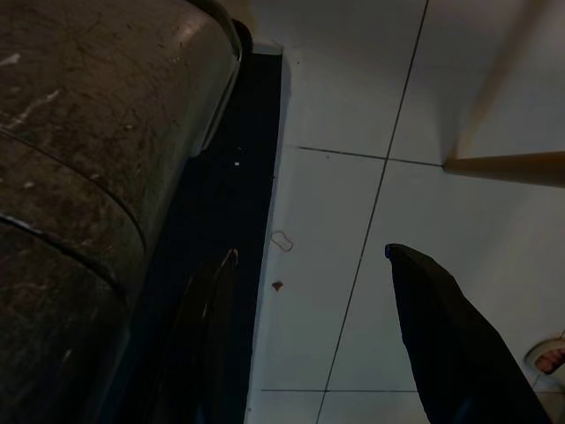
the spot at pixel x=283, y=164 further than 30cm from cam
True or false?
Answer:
True
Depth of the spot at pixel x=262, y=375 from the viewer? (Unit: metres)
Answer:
0.831m
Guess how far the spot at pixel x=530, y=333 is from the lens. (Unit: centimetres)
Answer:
82.8cm
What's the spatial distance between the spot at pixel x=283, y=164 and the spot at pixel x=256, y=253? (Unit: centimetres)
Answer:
18.6cm
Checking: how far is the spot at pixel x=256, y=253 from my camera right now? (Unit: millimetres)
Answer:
709mm
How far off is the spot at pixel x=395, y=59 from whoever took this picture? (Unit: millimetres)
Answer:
601mm
